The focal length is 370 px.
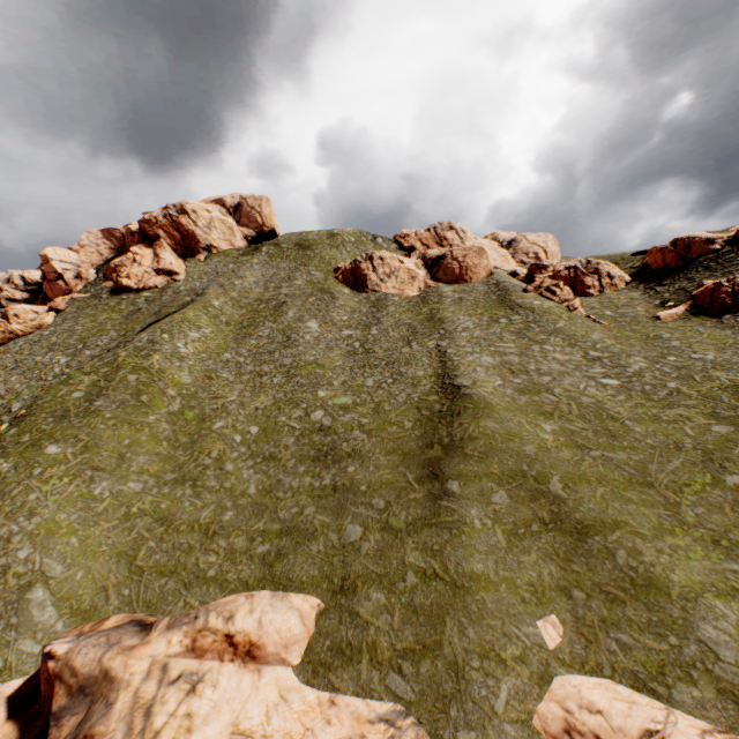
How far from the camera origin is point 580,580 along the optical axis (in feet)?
55.1

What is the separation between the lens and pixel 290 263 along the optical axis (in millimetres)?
68375

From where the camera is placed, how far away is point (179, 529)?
23984 mm

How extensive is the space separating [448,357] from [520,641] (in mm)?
24808

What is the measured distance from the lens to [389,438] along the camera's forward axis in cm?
2841

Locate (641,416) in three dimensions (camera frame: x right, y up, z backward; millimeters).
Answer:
(19364, -3330, -26312)

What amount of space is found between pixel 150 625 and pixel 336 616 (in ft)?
27.8

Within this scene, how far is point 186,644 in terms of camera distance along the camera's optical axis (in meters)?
15.7

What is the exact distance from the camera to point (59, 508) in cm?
2373

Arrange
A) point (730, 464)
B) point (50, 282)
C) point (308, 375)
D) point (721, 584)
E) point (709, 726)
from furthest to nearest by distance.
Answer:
1. point (50, 282)
2. point (308, 375)
3. point (730, 464)
4. point (721, 584)
5. point (709, 726)

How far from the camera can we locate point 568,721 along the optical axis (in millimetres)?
12594

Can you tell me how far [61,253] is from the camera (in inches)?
2724

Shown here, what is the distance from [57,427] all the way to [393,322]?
3448cm

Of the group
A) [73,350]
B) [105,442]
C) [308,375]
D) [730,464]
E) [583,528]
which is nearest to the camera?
[583,528]

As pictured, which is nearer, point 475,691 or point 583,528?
point 475,691

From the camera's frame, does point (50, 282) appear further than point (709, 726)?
Yes

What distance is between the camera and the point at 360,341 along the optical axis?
4391 centimetres

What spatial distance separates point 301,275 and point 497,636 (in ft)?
192

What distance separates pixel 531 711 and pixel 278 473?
19.6m

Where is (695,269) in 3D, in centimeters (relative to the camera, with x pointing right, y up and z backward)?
(3942, 1207, -4466)

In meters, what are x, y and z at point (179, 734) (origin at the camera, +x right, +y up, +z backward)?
(-6.59, -12.67, -12.81)

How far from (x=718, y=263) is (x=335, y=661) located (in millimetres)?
55619

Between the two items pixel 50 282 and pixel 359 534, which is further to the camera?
pixel 50 282
